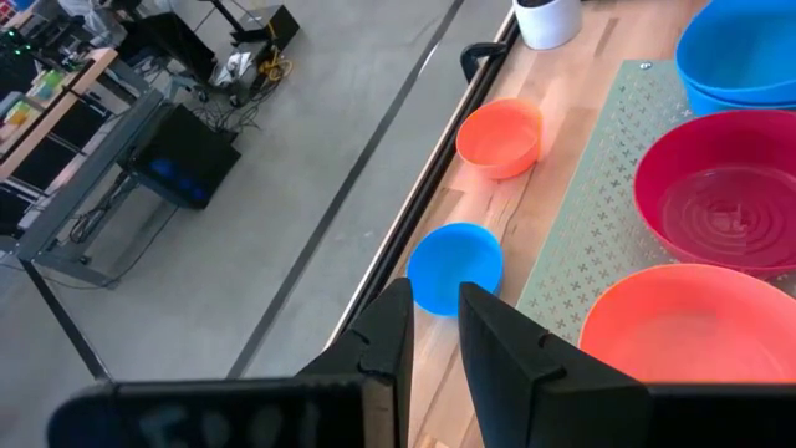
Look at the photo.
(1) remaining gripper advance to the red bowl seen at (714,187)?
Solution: Roughly 186 mm.
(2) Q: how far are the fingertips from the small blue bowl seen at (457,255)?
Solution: Roughly 418 mm.
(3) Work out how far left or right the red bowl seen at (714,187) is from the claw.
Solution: Right 216 mm.
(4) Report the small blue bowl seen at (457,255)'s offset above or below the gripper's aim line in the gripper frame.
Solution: Down 157 mm.
